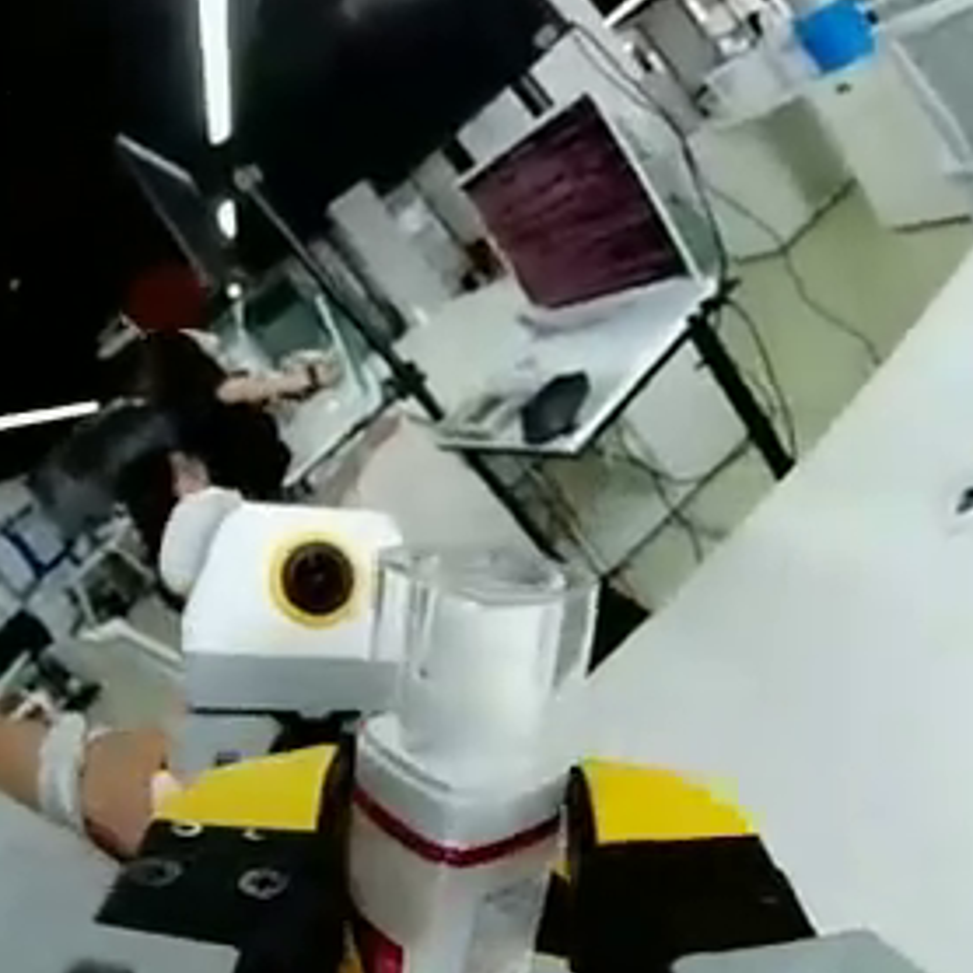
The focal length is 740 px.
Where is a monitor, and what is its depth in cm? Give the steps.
Pixel: (579, 225)
Edge pixels: (525, 137), (619, 293)
Apparent size = √((619 − 525)² + (293 − 137)²) = 182 px
Actual size ≈ 21.2 cm
Depth = focal length × actual size ÷ apparent size = 740 × 21.2 ÷ 182 = 86.2 cm
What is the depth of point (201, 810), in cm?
7.9
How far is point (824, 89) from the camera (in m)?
2.382
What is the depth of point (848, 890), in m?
0.258
